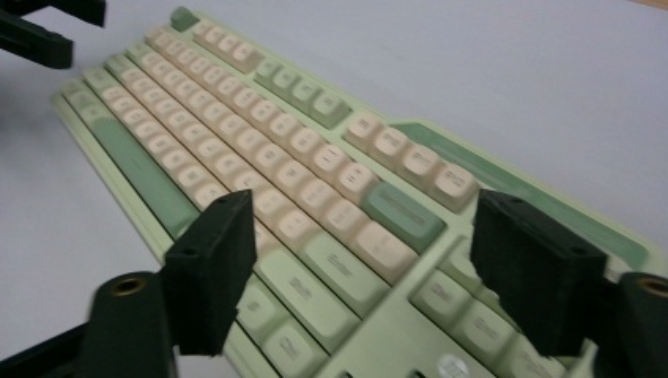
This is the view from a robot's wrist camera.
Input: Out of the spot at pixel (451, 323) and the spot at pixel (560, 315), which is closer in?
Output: The spot at pixel (560, 315).
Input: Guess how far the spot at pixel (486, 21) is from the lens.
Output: 29.7 cm.
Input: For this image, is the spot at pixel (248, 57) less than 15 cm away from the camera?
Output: Nope.
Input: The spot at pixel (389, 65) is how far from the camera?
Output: 27.5 cm.
